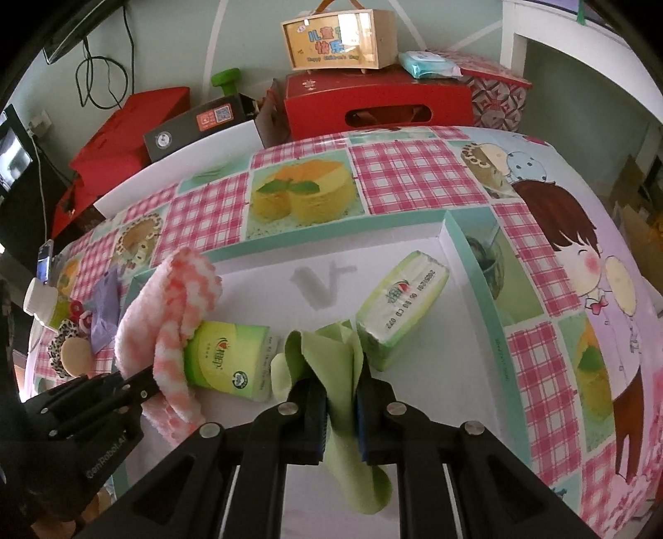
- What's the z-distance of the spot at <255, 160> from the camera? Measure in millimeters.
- 287mm
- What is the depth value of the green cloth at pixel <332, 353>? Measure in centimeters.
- 10.2cm
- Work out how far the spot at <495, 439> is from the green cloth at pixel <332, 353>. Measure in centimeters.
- 7.0cm
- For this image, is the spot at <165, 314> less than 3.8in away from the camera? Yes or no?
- no
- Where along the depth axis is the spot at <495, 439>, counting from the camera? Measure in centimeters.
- 5.7cm
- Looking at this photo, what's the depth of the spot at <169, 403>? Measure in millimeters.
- 124mm
